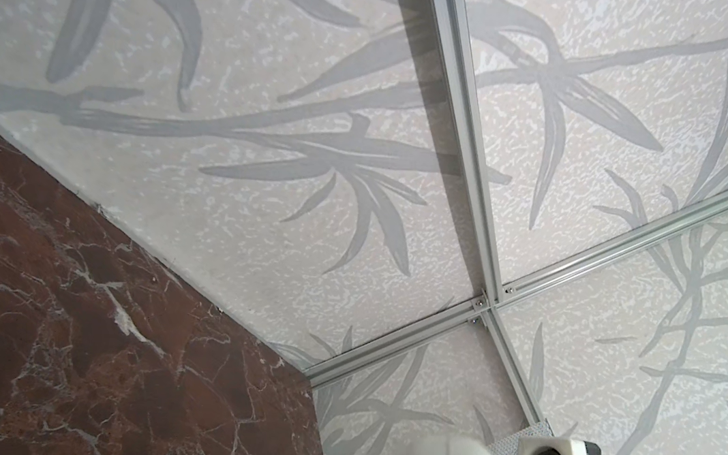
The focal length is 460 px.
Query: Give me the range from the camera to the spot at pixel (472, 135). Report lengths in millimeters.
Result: ~550 mm
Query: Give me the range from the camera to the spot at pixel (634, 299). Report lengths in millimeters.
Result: ~789 mm
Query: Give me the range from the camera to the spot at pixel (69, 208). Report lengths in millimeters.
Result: ~481 mm
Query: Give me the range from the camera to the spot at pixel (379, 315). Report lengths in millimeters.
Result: ~851 mm
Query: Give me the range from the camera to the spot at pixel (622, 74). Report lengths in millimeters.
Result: ~577 mm
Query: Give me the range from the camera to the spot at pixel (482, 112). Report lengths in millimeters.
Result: ~576 mm
